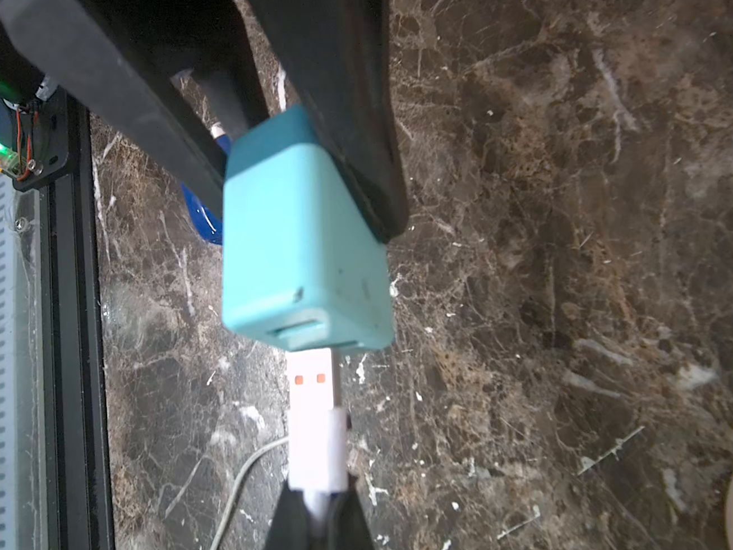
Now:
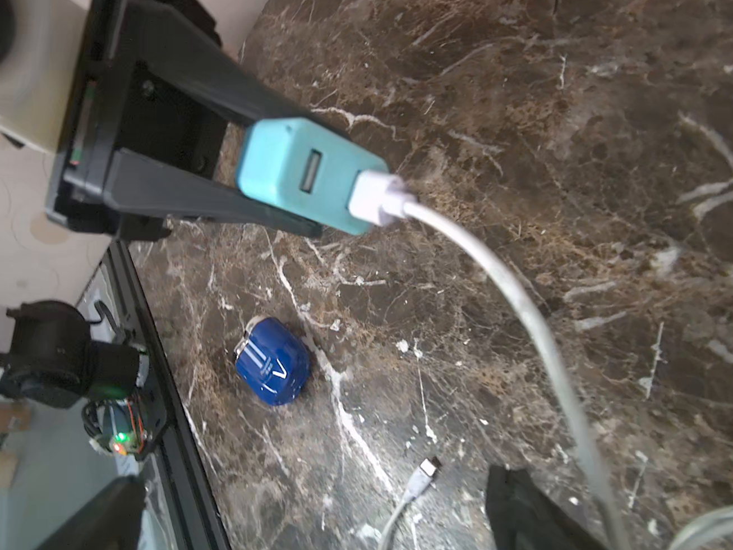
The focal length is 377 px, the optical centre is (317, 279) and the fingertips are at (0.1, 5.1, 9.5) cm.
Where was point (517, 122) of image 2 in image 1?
[680, 107]
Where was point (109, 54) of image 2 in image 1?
out of view
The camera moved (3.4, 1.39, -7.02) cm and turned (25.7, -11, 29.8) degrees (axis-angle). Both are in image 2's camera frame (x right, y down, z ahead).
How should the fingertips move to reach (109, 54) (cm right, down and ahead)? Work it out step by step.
Match in image 1: out of view, so can't triangulate
Estimated depth ≈ 13.9 cm
Right of the camera ≈ -7.7 cm
Down from the camera ≈ -7.8 cm
Offset = (right, down, depth) − fingertips = (-7.7, -7.8, 13.9) − (0.1, 5.1, 9.5) = (-7.8, -12.9, 4.4) cm
Between the fingers? no
